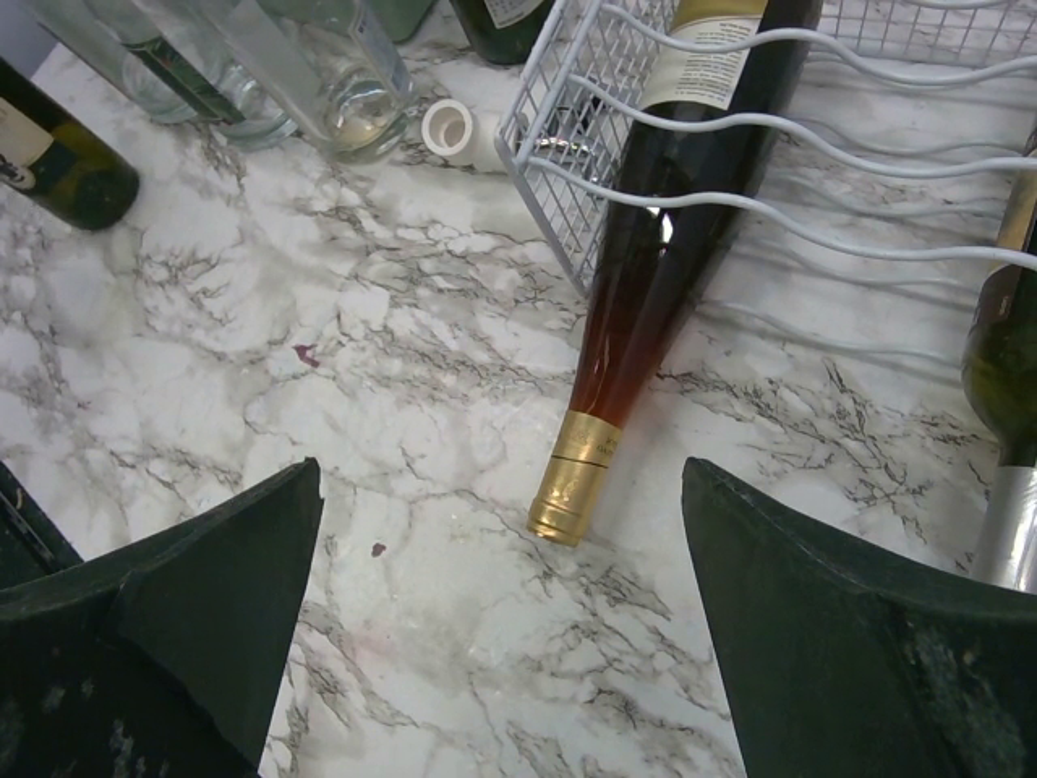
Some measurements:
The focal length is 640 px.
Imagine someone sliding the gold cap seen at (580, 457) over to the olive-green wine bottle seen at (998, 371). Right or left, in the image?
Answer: Right.
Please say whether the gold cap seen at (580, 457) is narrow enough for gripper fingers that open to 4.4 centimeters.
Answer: Yes.
